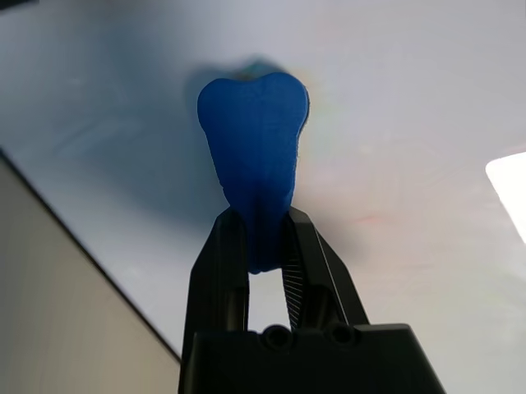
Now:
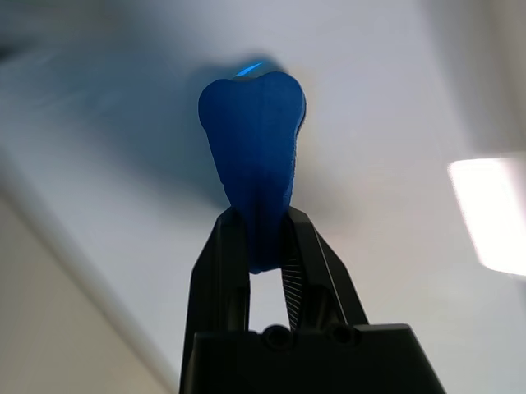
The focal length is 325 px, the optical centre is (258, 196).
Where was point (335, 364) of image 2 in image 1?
on the gripper
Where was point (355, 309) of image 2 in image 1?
on the gripper
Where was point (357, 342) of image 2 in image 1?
on the gripper
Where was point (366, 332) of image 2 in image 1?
on the gripper
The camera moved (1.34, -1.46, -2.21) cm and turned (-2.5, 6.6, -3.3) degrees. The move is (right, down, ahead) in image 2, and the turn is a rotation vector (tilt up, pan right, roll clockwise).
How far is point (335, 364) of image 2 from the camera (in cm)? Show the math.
Same point in image 1: it moves with the camera, so can't triangulate
Depth by eye ≈ 6.2 cm
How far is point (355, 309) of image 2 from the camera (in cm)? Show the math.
Same point in image 1: it moves with the camera, so can't triangulate
Depth by eye ≈ 8.2 cm
